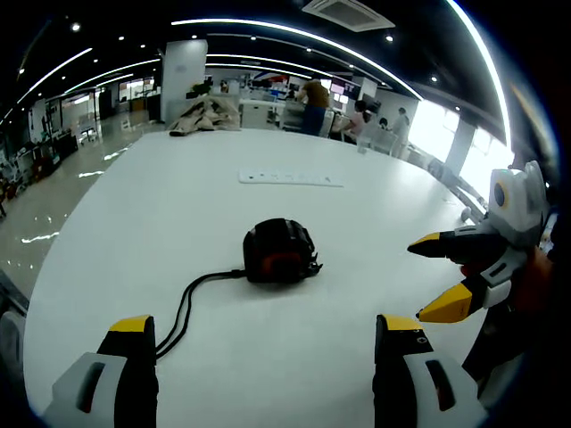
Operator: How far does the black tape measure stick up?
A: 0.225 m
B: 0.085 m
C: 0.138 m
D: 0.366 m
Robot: B
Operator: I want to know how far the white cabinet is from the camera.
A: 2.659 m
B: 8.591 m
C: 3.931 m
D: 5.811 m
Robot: A
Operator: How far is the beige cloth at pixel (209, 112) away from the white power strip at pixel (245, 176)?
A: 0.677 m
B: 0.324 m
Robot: A
